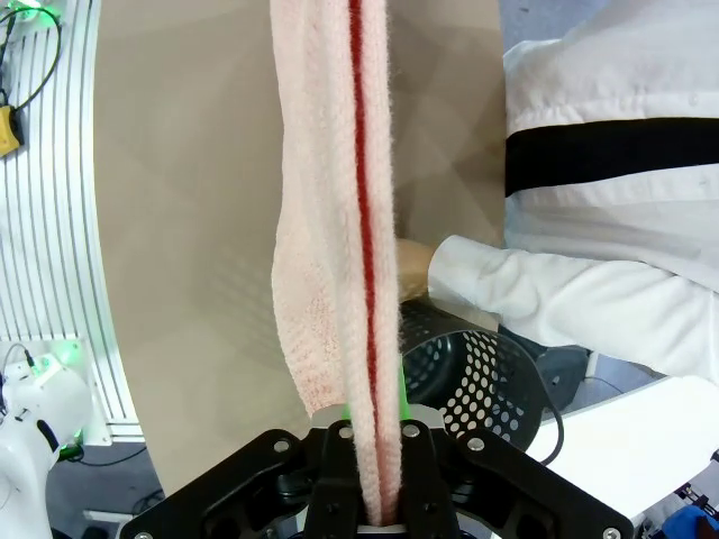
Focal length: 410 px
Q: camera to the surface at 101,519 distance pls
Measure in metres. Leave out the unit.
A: 1.513
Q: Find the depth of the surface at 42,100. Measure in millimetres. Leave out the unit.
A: 511
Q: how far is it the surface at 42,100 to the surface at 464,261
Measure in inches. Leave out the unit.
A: 29.6
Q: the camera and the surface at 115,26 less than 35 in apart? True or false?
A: True.
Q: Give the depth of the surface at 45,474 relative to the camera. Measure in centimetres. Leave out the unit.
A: 43.7
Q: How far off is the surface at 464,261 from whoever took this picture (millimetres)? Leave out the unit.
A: 449
